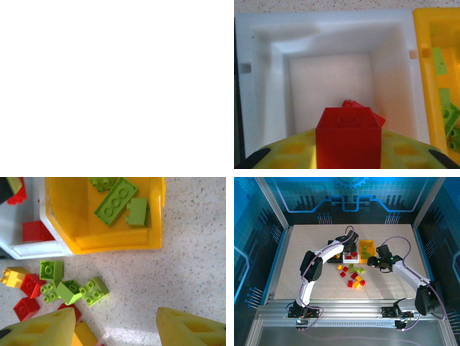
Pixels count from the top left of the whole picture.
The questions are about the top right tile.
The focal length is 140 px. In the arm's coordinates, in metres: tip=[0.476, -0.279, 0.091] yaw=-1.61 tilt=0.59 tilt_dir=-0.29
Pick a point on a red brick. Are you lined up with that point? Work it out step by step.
Red brick: pixel (348, 137)
Spot straight below the gripper: (348, 134)
Error right in the picture ~ -0.004 m
Error up in the picture ~ 0.005 m (measured parallel to the ground, though from here the point appears below the landing spot)
Picture right, in the arm's axes = (cos(yaw), sin(yaw)) = (cos(-1.61), sin(-1.61)) = (-0.039, -0.999)
Picture up, in the arm's axes = (-sin(yaw), cos(yaw)) = (0.999, -0.039)
Move = error right * picture right + error up * picture up = -0.004 * (-0.039, -0.999) + 0.005 * (0.999, -0.039) = (0.005, 0.004) m
Target = tip + move = (0.476, -0.279) + (0.005, 0.004) = (0.481, -0.275) m
Length of the move = sqrt(0.005**2 + 0.004**2) = 0.006 m
Lined up (within 0.02 m)? 0.006 < 0.02, so yes
